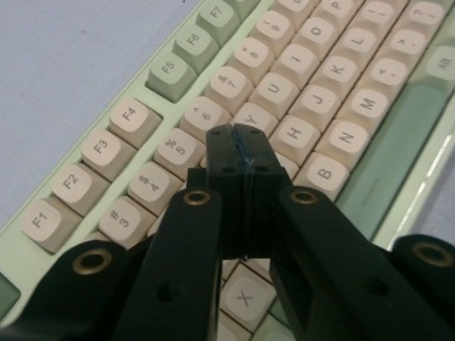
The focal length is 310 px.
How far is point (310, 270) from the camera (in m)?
0.063
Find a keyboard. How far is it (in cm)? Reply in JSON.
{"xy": [354, 76], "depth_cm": 13.9}
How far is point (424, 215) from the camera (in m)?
0.140
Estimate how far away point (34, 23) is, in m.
0.223
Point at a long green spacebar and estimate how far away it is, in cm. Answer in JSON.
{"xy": [380, 174], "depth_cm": 12.2}
